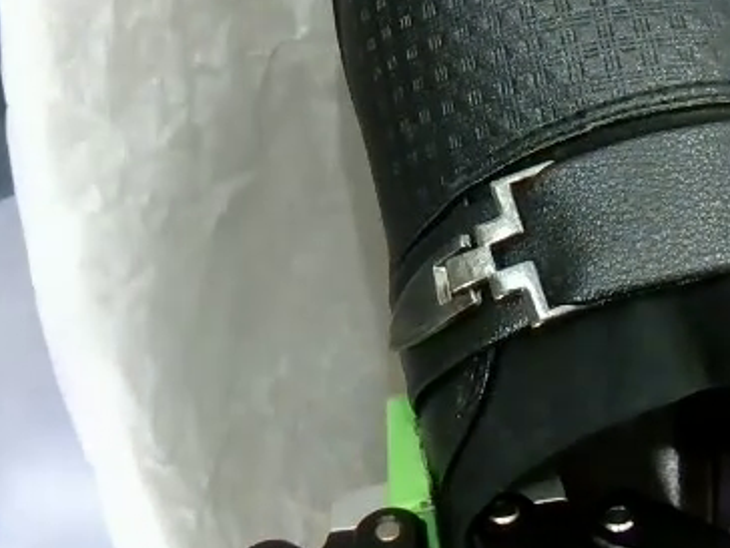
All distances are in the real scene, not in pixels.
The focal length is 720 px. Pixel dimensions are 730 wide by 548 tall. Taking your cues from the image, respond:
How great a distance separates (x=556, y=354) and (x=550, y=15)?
0.052m

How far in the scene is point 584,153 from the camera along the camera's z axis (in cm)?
10.1

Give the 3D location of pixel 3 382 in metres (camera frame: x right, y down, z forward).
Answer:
(-0.704, 0.217, 1.285)

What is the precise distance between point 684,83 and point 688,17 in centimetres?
1.2

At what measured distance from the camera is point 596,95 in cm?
10.2

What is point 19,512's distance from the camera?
140.7 centimetres

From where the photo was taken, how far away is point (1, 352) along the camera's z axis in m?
1.261

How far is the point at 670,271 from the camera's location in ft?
0.308

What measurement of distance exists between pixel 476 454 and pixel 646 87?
61 mm

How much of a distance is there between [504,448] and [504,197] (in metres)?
0.037

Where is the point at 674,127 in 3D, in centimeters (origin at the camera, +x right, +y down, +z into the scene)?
(4.5, -2.1, 9.8)

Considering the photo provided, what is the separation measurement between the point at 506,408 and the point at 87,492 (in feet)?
4.788

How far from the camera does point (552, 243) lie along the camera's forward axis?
101 mm

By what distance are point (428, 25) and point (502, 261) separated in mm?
42

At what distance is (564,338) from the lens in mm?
100

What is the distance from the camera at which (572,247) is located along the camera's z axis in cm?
9.9

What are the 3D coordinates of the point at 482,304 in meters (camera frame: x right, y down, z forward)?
(0.017, 0.005, 0.106)

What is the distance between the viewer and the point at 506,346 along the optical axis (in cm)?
10.3
